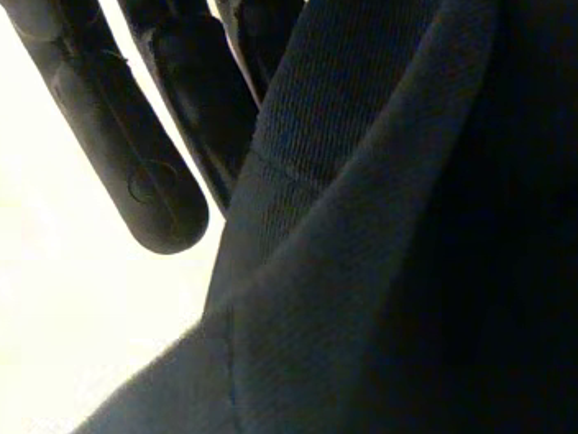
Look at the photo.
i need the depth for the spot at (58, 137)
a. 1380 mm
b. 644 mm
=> b
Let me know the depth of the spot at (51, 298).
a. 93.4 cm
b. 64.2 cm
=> b
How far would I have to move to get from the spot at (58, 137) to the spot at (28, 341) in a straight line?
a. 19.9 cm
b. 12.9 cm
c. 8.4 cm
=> a
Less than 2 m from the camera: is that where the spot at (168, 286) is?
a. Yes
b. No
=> a
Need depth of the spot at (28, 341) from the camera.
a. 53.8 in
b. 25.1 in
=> b
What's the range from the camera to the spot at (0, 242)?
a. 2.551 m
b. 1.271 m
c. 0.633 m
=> c
